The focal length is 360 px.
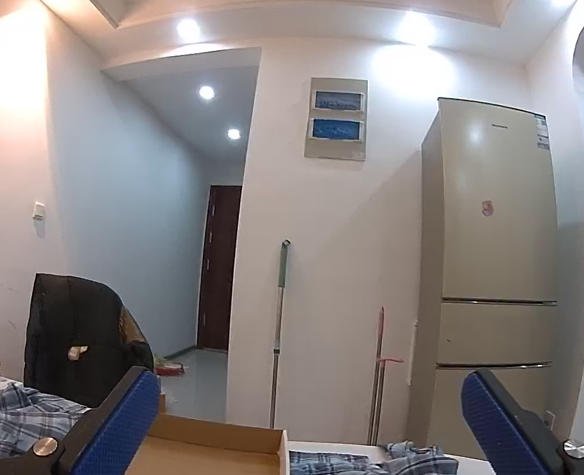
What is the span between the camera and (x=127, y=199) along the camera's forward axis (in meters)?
2.82

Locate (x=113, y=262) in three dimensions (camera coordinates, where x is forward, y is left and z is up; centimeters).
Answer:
(266.5, 145.0, -18.3)

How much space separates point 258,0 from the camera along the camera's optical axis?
1718 mm

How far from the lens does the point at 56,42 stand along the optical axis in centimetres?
167.9

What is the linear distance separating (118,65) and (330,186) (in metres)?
1.80

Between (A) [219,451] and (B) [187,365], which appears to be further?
(B) [187,365]

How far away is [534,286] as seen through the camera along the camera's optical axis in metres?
1.15

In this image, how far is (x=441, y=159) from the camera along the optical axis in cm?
132.3

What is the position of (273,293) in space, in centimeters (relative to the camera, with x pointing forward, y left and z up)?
(178.3, 9.1, -27.8)

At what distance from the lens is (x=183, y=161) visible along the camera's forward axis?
3886 mm

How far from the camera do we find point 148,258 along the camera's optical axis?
10.657 feet

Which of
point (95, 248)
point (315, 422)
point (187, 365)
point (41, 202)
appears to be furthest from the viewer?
point (187, 365)

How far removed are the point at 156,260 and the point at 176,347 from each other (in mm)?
1112

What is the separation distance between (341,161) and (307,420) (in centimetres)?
134.3

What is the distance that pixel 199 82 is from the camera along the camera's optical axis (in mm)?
2604

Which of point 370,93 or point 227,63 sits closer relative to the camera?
point 370,93

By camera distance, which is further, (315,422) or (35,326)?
(315,422)

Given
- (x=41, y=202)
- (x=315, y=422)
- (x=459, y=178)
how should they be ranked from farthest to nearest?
(x=41, y=202) > (x=315, y=422) > (x=459, y=178)

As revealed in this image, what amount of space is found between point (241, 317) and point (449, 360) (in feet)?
3.41

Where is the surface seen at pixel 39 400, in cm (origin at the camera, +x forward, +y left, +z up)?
(43.6, 41.9, -25.4)

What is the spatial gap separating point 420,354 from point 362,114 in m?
1.27

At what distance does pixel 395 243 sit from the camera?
173.8 centimetres

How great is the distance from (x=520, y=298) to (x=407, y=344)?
646 millimetres
